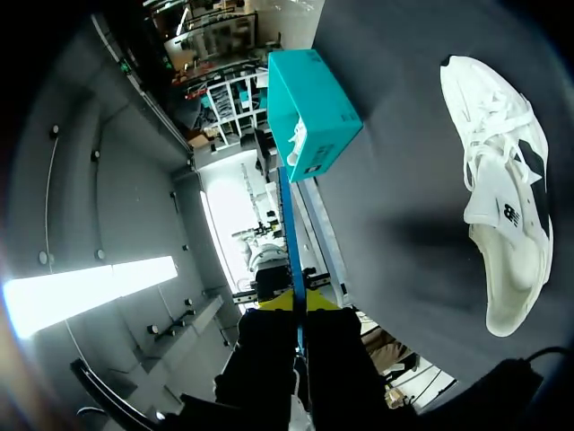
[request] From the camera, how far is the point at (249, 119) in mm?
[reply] About 4015 mm.
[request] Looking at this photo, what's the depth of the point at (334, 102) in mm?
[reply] About 360 mm.
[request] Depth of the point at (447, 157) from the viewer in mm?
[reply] About 200 mm.
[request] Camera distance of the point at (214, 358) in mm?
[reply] About 3050 mm.
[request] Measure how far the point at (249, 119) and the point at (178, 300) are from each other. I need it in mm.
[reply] About 4391 mm.
